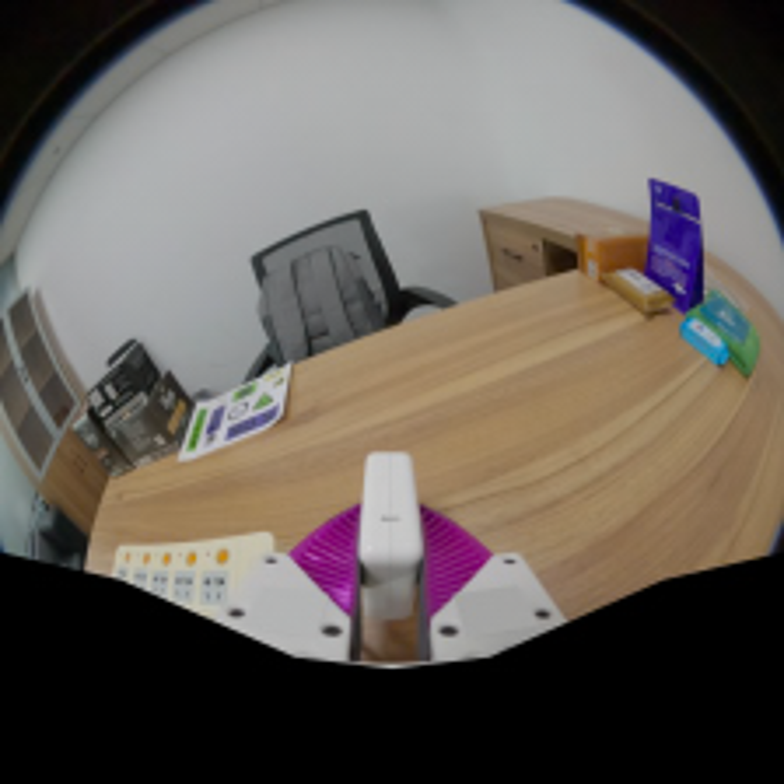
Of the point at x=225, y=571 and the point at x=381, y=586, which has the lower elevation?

The point at x=225, y=571 is lower.

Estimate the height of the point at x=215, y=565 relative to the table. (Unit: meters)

Its height is 0.033 m.

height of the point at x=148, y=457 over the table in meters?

It's 0.015 m up.

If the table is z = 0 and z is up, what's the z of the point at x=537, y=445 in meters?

It's 0.000 m up.

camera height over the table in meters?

It's 0.206 m up.

